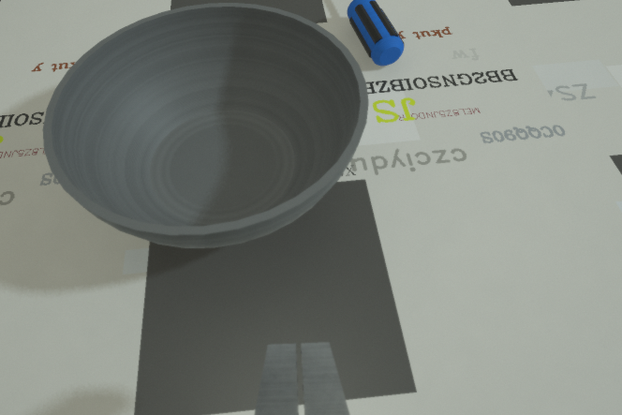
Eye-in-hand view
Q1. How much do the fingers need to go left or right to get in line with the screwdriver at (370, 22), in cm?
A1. Roughly 4.0 cm right for the screwdriver at (370, 22).

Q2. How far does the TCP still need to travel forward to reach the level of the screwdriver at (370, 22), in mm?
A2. It's 146 mm.

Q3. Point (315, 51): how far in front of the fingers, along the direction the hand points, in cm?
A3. Approx. 10.2 cm.

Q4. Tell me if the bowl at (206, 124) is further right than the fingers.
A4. no

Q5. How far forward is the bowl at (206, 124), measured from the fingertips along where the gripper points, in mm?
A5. 116 mm ahead.

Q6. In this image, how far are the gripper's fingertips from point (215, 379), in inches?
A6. About 2.2 in.

